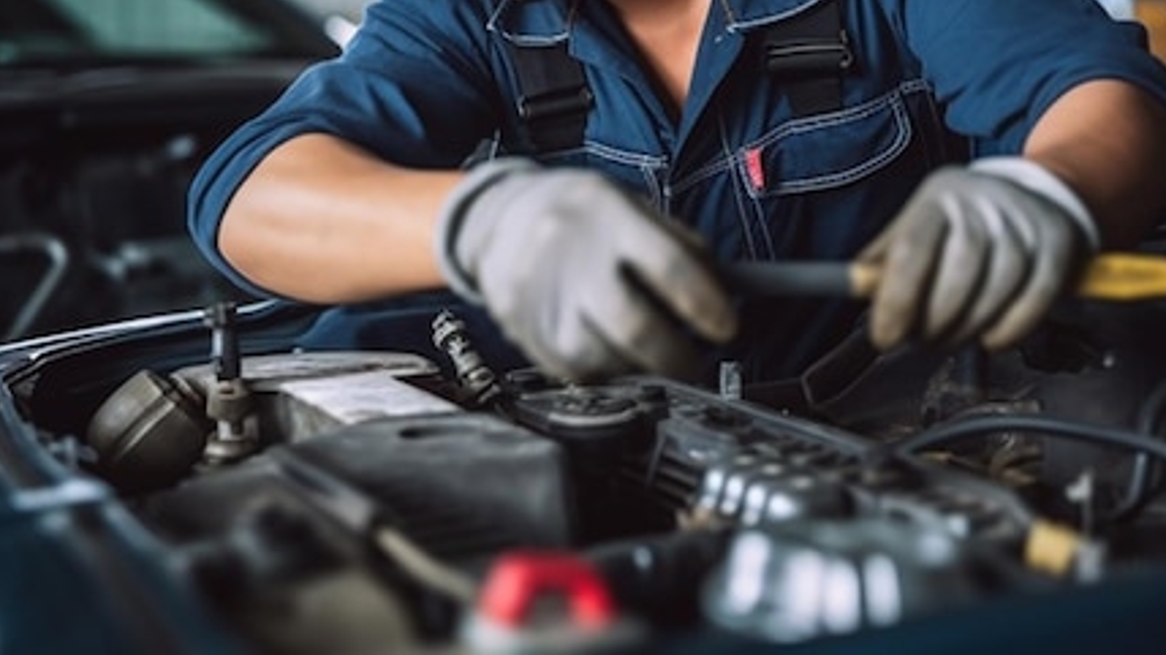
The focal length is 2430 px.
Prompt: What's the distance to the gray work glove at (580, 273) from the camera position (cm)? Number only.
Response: 107.8

